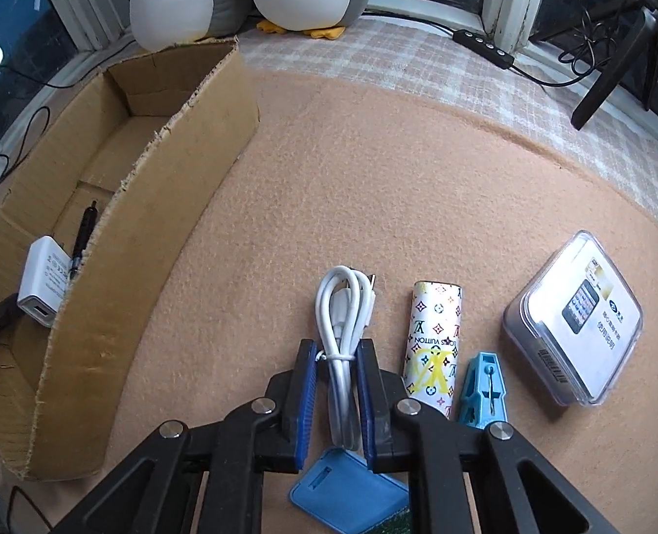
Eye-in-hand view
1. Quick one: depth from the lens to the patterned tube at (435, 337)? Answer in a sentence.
Along the camera's viewing axis, the patterned tube at (435, 337) is 0.119m out.
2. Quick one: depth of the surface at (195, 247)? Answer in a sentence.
Along the camera's viewing axis, the surface at (195, 247) is 0.156m out.
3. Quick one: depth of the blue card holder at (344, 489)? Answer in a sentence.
Along the camera's viewing axis, the blue card holder at (344, 489) is 0.103m out.
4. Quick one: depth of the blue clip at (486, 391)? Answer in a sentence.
Along the camera's viewing axis, the blue clip at (486, 391) is 0.102m out.
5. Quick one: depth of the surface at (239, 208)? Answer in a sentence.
Along the camera's viewing axis, the surface at (239, 208) is 0.163m out.
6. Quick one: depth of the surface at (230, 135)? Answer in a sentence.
Along the camera's viewing axis, the surface at (230, 135) is 0.154m out.
